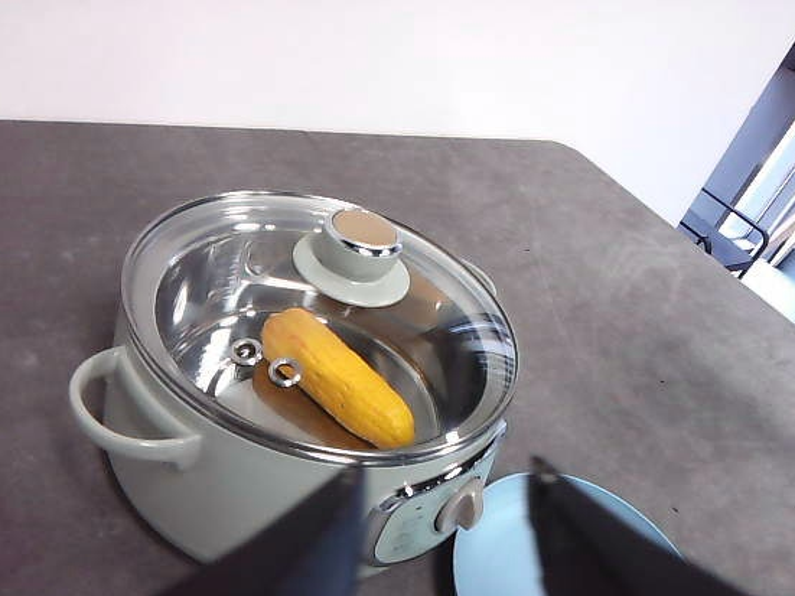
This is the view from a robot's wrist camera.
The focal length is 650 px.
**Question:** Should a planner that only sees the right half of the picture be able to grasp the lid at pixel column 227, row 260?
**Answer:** no

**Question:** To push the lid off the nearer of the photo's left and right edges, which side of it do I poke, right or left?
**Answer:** right

